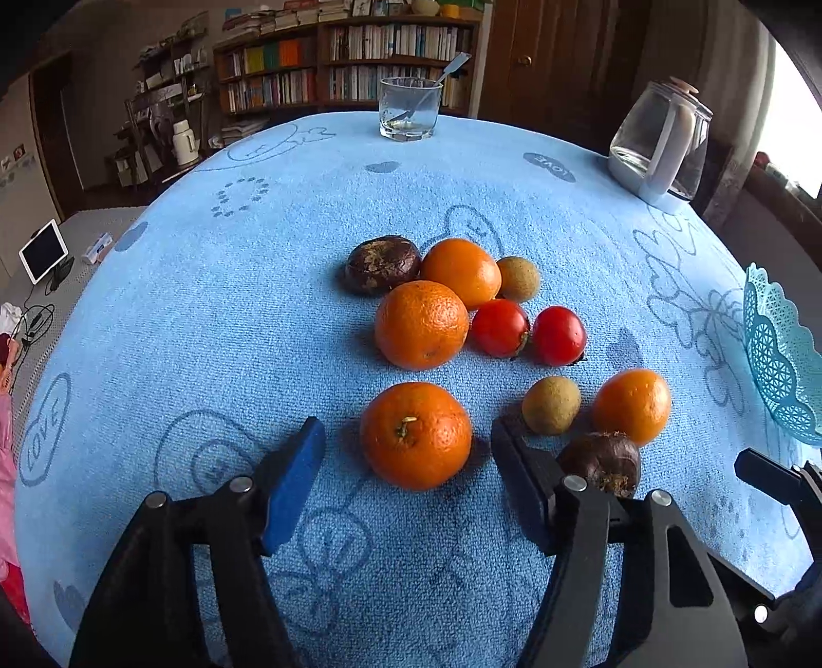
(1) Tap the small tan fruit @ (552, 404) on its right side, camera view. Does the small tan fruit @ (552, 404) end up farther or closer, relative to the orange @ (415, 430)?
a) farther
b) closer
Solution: b
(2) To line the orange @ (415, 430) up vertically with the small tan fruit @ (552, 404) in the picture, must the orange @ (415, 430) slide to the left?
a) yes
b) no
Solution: b
